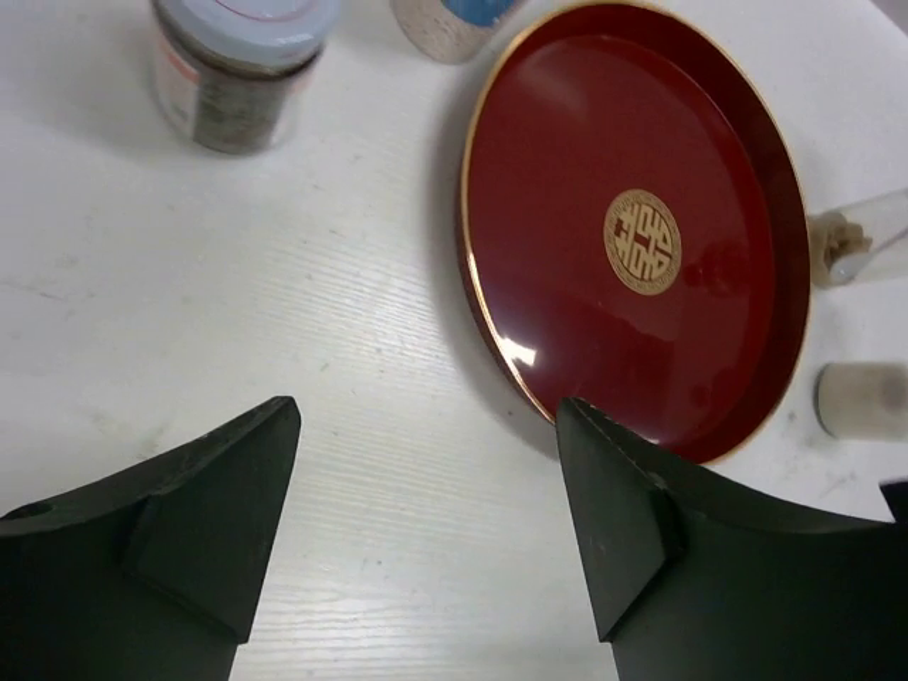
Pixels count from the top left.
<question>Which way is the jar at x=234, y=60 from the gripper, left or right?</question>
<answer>left</answer>
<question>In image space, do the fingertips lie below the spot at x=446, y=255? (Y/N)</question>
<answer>Y</answer>
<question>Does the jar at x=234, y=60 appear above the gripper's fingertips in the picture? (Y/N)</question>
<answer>Y</answer>
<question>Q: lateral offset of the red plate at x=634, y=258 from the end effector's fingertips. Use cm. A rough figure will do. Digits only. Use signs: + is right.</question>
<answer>13</answer>
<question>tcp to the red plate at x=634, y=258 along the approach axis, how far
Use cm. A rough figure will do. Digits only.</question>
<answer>19</answer>
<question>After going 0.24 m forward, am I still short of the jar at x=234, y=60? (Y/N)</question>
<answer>N</answer>
